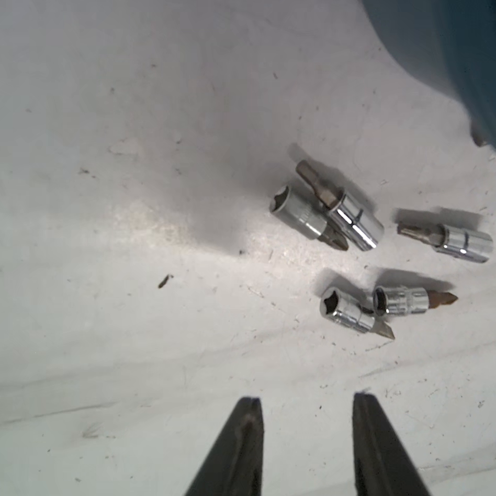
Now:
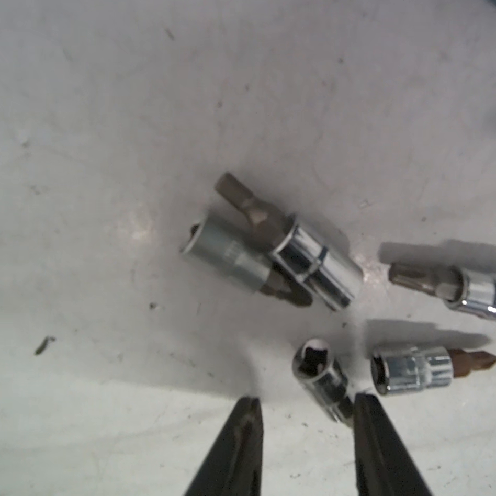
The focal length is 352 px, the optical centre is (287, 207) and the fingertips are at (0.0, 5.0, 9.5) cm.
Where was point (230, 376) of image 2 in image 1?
[286, 305]
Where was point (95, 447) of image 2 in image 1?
[186, 362]
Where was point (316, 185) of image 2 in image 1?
[354, 169]
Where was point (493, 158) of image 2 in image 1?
[463, 153]
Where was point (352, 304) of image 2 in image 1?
[374, 249]
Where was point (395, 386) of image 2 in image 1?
[391, 310]
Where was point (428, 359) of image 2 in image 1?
[413, 294]
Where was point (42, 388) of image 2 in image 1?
[157, 314]
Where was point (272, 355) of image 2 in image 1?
[316, 289]
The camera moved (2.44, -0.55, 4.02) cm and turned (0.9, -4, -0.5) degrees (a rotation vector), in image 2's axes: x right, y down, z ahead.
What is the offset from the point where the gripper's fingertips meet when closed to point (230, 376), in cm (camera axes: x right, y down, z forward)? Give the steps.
Same point in image 1: (286, 305)
Lens distortion: small
Without the rotation = (286, 305) rotated by (-0.9, 4, 0.5) degrees = (310, 311)
Disparity in x = 310 − 230 = 80 px
Pixels from centre = 310 − 287 = 23 px
Depth = (focal length × move right − pixels from centre × move ahead) / disparity = (352 × 2.44 − 23 × 4.02) / 80 = (858.88 − 92.46) / 80 = 766.42 / 80 = 9.6 cm
Right of the camera ≈ -1.5 cm
Down from the camera ≈ 4.3 cm
Offset = (right, down, depth) − fingertips = (-1.5, 4.3, 9.6) − (0.0, 5.0, 9.5) = (-1.5, -0.7, 0.1) cm
If I closed now, would that point be between the fingertips? yes
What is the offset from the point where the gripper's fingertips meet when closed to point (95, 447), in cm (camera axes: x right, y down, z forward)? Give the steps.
Same point in image 1: (186, 362)
Lens distortion: small
Without the rotation = (186, 362) rotated by (-0.9, 4, 0.5) degrees = (210, 365)
Disparity in x = 210 − 95 = 115 px
Pixels from centre = 210 − 287 = -77 px
Depth = (focal length × move right − pixels from centre × move ahead) / disparity = (352 × 2.44 − (-77) × 4.02) / 115 = (858.88 − (-309.54)) / 115 = 1168.42 / 115 = 10.2 cm
Right of the camera ≈ -5.6 cm
Down from the camera ≈ 6.5 cm
Offset = (right, down, depth) − fingertips = (-5.6, 6.5, 10.2) − (0.0, 5.0, 9.5) = (-5.6, 1.5, 0.7) cm
If I closed now, would that point be between the fingertips? no
